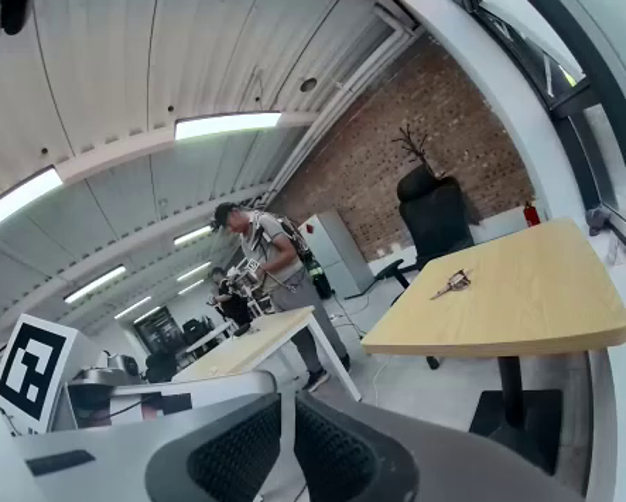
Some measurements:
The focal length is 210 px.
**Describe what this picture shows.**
A wide-angle view from a gripper shows a workspace with wooden tables, a black office chair, a brick wall and a person in a cap standing at a table with equipment.

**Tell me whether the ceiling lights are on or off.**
Switched on

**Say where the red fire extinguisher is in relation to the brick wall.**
The red fire extinguisher is next to the brick wall, near its right end.

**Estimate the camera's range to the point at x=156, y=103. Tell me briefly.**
1.49 metres or so.

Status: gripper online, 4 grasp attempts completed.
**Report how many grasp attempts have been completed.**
4 grasp attempts have been completed.

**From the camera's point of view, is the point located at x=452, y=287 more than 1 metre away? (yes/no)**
no

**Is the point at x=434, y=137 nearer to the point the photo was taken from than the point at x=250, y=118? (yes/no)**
no

